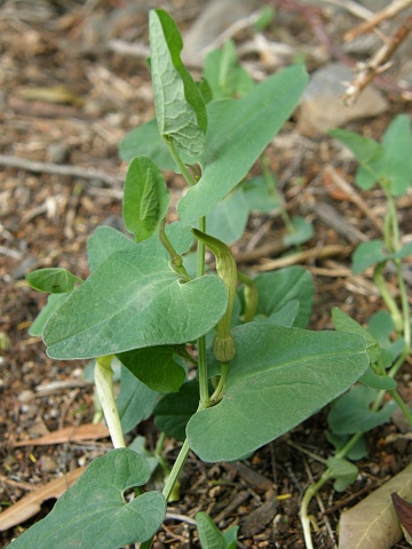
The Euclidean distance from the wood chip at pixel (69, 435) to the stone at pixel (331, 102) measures 25.8cm.
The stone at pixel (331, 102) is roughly 4.6cm across.
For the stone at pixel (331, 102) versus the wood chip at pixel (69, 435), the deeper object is the stone.
